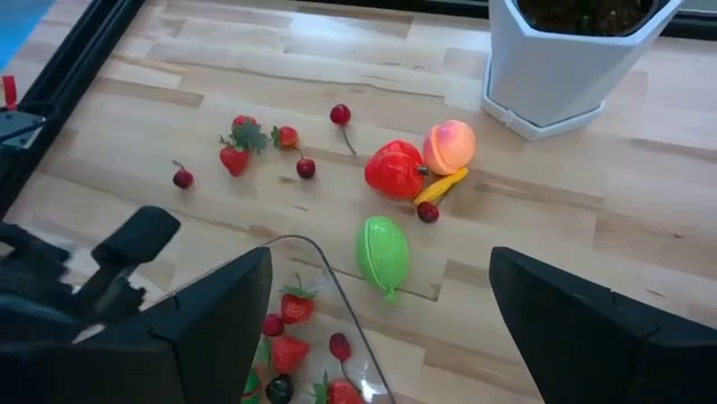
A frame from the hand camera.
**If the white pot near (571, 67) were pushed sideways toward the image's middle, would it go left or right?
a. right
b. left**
b

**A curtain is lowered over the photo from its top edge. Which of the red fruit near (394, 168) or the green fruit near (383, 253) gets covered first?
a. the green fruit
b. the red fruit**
b

